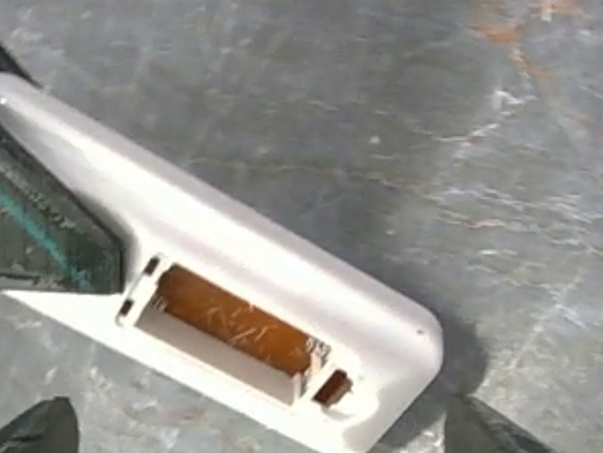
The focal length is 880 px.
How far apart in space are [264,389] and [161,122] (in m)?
0.13

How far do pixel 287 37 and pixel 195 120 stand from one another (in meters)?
0.04

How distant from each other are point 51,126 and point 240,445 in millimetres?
118

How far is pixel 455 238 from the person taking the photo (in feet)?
0.80

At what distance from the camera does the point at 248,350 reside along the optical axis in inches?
8.73

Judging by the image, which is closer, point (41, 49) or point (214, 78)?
point (214, 78)

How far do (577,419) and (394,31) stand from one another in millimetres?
126

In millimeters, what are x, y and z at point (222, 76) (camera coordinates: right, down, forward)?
(-27, -50, 302)

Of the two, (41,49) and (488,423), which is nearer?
(488,423)

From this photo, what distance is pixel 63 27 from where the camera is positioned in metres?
0.35

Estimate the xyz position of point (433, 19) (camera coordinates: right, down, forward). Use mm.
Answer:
(38, -60, 266)

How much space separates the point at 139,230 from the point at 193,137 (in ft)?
0.35

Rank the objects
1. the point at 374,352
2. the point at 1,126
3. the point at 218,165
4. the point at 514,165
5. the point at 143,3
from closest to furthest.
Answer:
the point at 1,126
the point at 374,352
the point at 514,165
the point at 218,165
the point at 143,3

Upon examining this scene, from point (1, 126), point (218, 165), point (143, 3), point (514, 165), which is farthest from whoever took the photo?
point (143, 3)

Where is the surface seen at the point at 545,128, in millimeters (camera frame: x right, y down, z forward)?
(65, -25, 241)

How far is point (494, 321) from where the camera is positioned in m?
0.23

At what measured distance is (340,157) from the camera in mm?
271

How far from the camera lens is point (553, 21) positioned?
248 millimetres

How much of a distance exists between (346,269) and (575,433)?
0.231ft

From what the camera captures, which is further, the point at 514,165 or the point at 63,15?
the point at 63,15

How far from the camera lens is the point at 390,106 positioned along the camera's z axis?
0.27 m

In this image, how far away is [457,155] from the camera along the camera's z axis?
252 millimetres

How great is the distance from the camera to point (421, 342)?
214mm
